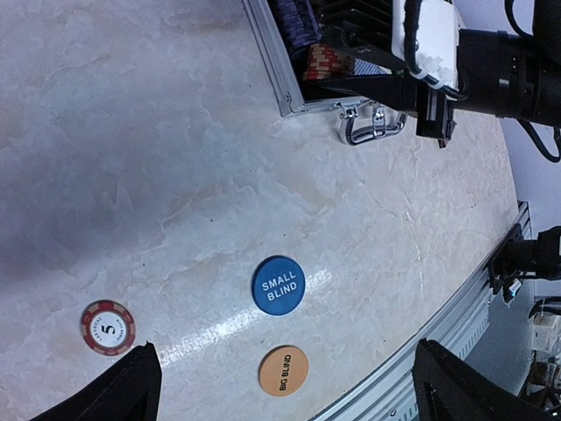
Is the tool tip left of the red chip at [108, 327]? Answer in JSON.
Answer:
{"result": false}
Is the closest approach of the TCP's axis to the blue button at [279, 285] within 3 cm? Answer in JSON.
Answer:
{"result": false}
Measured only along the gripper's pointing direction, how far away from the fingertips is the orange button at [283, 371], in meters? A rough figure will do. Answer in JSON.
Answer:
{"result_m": 0.10}
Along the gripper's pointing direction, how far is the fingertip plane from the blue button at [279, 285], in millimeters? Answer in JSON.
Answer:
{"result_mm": 133}
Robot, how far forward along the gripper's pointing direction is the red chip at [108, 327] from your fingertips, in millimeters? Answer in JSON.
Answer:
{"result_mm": 65}
